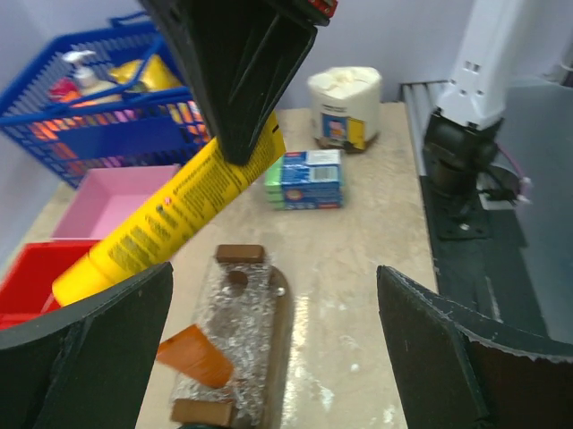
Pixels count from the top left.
From this vantage point, how far off is the spot at pixel (27, 111)?
[A] 1.130 m [B] 0.591 m
B
Which has the larger depth value, the spot at pixel (420, 181) or the spot at pixel (378, 362)?
[A] the spot at pixel (420, 181) [B] the spot at pixel (378, 362)
A
nearer the camera? the spot at pixel (315, 175) or the spot at pixel (255, 356)
[A] the spot at pixel (315, 175) [B] the spot at pixel (255, 356)
B
Which one is closer to the lens, the spot at pixel (331, 97) or the spot at pixel (224, 332), in this image?
[A] the spot at pixel (331, 97) [B] the spot at pixel (224, 332)
B
